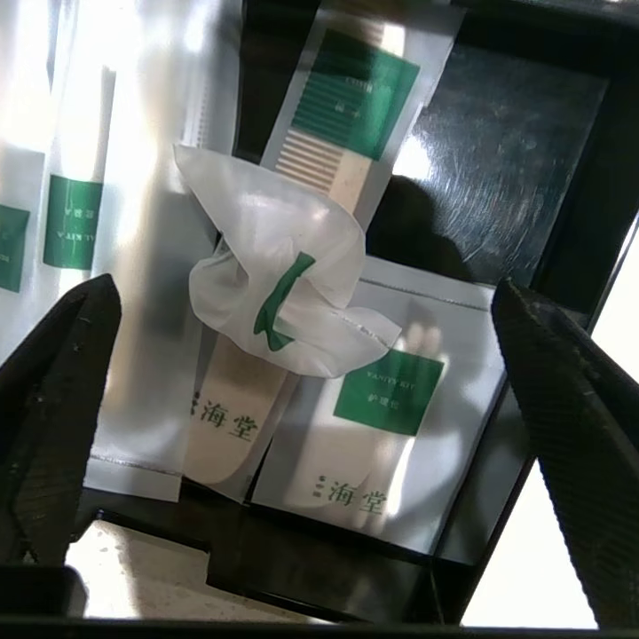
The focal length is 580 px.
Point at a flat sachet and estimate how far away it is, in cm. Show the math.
Pixel: (384, 399)
Edges: (340, 526), (442, 276)
Apparent size = sqrt((442 - 340)^2 + (526 - 276)^2) = 270 px
Actual size: about 9.4 cm
Distance = focal length * actual size / apparent size = 580 * 9.4 / 270 = 20.2 cm
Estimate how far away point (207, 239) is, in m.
0.187
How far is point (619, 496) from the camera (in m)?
0.082
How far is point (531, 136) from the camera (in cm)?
16.7
